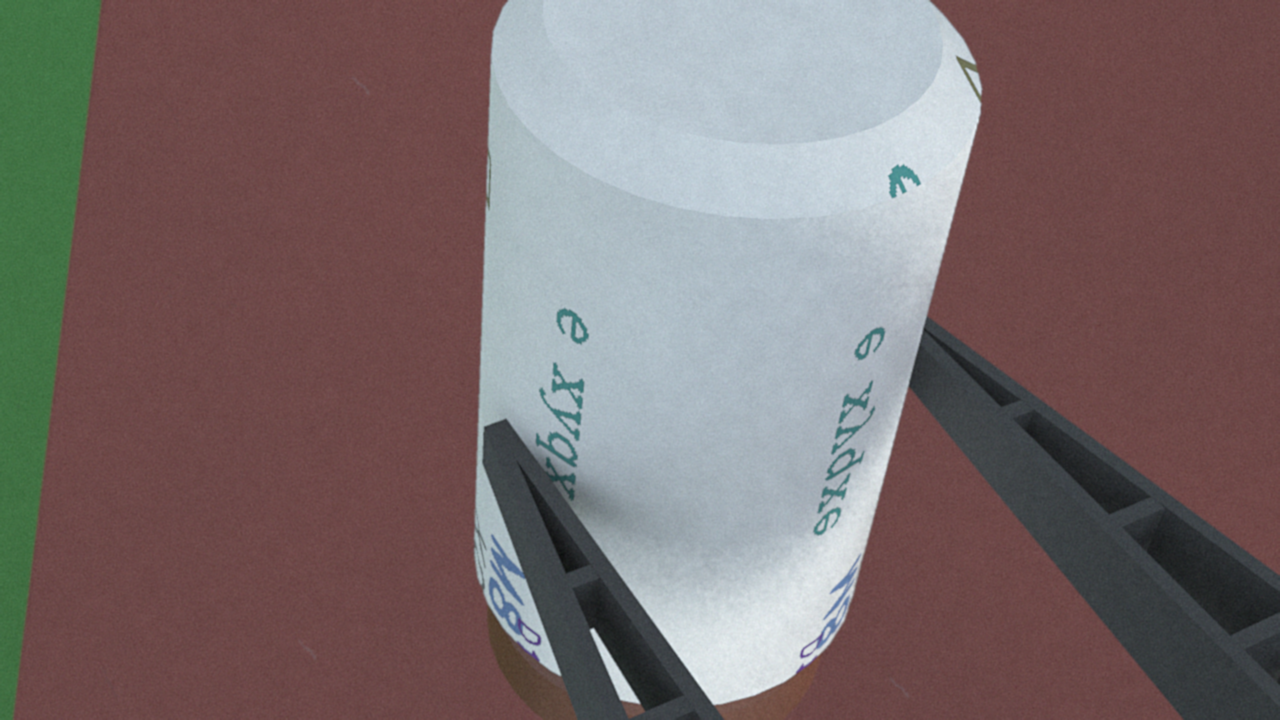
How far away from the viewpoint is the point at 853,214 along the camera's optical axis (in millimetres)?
213

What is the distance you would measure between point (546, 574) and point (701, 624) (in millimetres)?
37

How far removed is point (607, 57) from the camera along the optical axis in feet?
0.722

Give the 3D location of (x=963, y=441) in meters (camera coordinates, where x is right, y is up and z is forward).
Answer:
(0.047, -0.012, 0.269)

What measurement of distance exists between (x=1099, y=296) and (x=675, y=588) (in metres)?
0.340

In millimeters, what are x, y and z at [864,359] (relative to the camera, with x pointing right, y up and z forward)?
(28, 0, 235)

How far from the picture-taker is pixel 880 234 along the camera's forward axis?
21.9cm

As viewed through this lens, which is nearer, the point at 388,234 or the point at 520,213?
the point at 520,213

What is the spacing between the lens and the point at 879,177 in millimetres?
215

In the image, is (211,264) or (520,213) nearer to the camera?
(520,213)

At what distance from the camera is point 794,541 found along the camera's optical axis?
256 millimetres

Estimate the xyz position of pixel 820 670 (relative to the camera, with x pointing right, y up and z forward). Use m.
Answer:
(0.053, -0.091, 0.545)

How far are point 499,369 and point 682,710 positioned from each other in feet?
0.186

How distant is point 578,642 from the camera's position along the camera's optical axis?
0.226 metres

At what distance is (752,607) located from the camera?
26.3 centimetres

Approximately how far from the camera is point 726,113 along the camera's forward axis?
0.214m

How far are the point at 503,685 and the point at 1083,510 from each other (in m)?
0.322

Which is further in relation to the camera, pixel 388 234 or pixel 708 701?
pixel 388 234

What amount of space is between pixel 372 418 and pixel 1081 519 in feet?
1.117

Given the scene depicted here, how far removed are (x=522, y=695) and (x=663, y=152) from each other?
0.117 metres

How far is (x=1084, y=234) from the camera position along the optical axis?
569 millimetres
